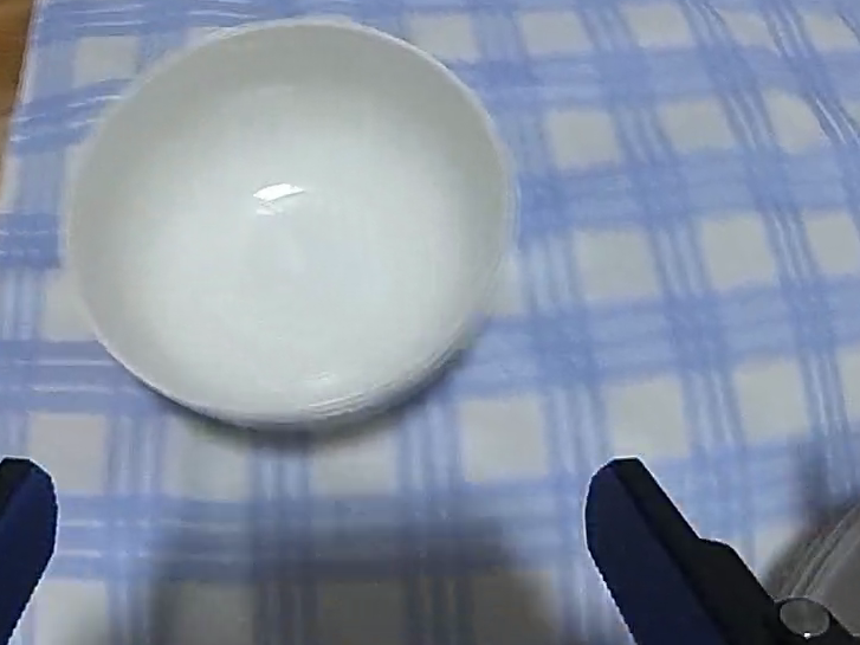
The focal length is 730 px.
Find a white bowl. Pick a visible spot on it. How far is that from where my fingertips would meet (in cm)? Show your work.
Where the fingertips would meet: pixel (321, 458), depth ≈ 13.1 cm
White bowl: pixel (289, 215), depth ≈ 26.9 cm
Ahead = object depth - fingertip depth = 26.9 - 13.1 = 13.8 cm
Right of the fingertips ≈ -1.2 cm
Down from the fingertips ≈ -5.4 cm
Straight-line distance = √(ahead² + right² + down²) = √(13.8² + (-1.2)² + (-5.4)²) = 14.9 cm
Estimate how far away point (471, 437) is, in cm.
23.4
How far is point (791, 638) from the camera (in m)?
0.063
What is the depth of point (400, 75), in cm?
23.8
